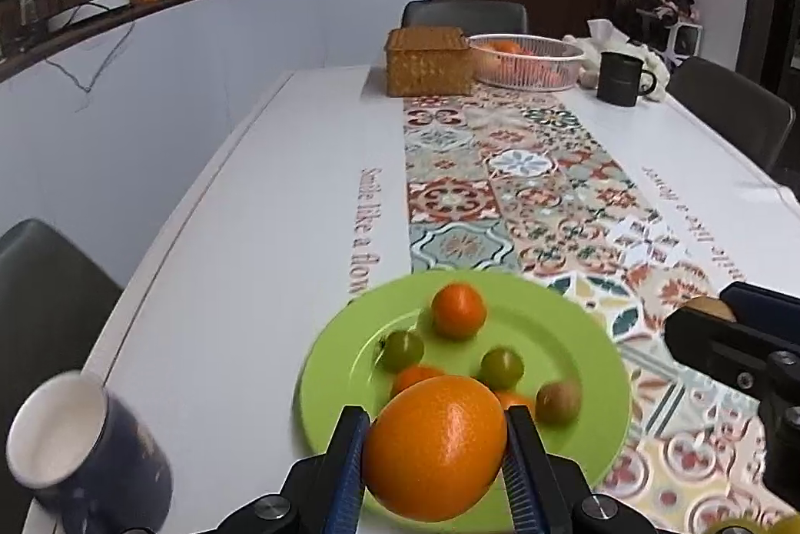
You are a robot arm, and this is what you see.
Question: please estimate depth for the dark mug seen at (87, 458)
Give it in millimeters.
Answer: around 179mm

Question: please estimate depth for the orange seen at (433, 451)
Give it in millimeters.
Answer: around 90mm

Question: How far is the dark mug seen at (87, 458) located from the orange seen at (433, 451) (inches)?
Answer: around 7.9in

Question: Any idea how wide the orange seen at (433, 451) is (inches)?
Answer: around 1.1in

